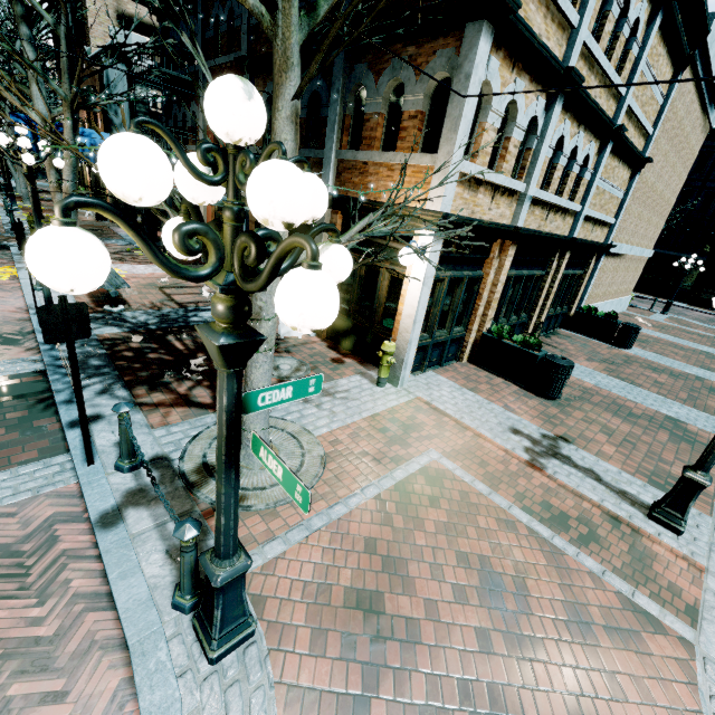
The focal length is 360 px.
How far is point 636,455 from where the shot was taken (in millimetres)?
6492

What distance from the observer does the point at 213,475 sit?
14.4 feet

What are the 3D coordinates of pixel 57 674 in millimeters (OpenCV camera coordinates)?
(-2186, 2308, 2605)

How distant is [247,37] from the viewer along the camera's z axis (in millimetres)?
9094

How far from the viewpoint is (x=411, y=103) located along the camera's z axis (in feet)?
20.2

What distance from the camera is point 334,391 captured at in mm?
6766

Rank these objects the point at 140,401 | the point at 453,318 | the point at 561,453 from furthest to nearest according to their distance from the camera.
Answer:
the point at 453,318, the point at 561,453, the point at 140,401

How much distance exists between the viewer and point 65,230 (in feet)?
4.09

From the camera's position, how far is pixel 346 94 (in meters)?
7.18

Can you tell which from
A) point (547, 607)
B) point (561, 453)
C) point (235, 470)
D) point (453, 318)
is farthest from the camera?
point (453, 318)

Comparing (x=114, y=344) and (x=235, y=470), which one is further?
(x=114, y=344)

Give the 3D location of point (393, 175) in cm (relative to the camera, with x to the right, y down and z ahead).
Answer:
(68, -340, 670)

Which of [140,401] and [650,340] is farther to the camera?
[650,340]

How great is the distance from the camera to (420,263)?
640cm

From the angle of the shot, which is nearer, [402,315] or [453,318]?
[402,315]

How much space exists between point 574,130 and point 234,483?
10.4m

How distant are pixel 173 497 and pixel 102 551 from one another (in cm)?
78

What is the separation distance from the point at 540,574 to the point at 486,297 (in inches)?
247

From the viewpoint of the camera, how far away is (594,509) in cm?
498

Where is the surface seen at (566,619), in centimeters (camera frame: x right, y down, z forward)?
(204, 255, 349)

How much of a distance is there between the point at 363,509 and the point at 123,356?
540cm

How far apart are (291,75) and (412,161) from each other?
358cm

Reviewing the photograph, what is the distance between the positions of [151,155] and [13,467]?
4814 millimetres
